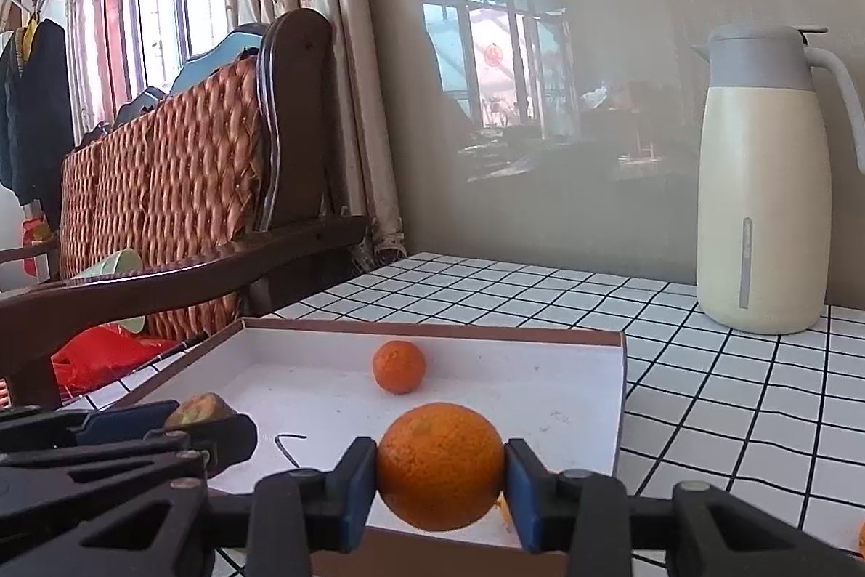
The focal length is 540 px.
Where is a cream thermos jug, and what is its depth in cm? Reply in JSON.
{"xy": [762, 227], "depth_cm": 39.0}
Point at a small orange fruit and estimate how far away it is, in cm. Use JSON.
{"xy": [399, 365], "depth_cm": 39.3}
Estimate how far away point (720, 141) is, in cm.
40.2
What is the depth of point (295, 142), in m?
0.744
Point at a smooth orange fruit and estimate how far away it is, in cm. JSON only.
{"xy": [439, 456], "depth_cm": 12.5}
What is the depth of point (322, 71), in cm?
75.4
